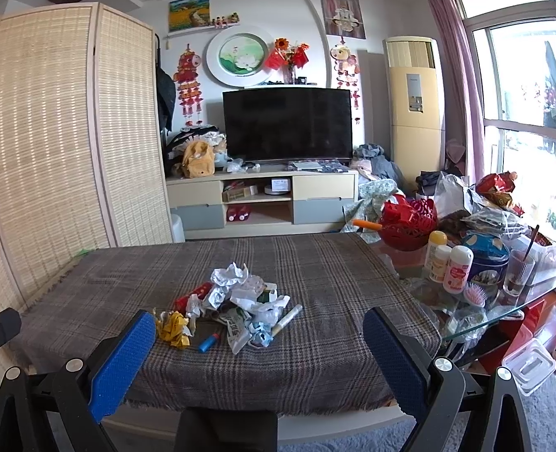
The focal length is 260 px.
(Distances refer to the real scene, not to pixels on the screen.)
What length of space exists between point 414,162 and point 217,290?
1.976 meters

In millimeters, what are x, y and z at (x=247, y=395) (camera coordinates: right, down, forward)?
(-47, 288, 364)

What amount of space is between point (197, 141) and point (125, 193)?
94.2 cm

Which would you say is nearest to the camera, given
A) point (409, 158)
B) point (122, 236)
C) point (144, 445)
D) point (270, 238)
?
point (144, 445)

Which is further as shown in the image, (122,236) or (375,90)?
(375,90)

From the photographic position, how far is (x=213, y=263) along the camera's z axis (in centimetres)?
68.0

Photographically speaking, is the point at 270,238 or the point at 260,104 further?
the point at 260,104

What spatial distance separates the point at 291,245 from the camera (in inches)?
30.94

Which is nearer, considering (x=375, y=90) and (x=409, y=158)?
(x=409, y=158)

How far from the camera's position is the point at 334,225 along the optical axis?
191.6 centimetres

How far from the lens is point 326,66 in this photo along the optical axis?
6.532 ft

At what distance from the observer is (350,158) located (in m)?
2.147

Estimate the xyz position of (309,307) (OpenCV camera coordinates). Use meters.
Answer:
(0.065, 0.163, 0.493)

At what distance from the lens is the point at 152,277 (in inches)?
24.16

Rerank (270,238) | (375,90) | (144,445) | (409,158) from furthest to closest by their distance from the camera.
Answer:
(375,90), (409,158), (270,238), (144,445)

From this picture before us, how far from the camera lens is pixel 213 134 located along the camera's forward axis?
1.923 m

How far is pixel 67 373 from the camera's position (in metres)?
0.052

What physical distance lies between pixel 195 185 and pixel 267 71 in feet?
4.000

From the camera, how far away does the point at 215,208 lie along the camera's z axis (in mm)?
1835

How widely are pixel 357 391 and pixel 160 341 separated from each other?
14.77 inches

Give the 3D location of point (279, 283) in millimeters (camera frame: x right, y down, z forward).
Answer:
(5, 132, 587)

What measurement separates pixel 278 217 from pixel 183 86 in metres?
1.489

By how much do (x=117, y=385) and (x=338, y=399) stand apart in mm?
454
